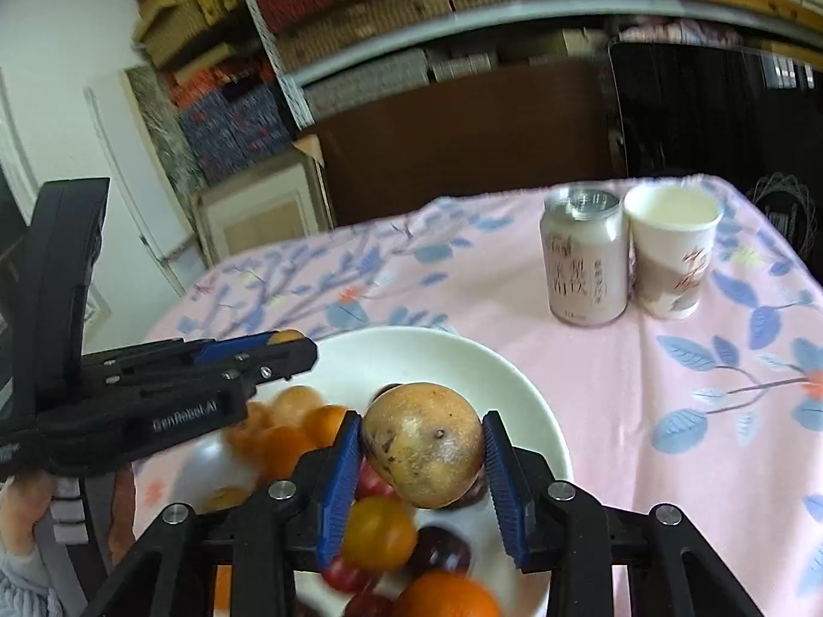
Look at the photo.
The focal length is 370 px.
### Teleop here, how wide is the larger speckled tan fruit at (422, 445) so I can set the jaws in cm? Digits only.
4.2

### distance from camera to the larger speckled tan fruit at (422, 445) in cm? Digits only.
10.5

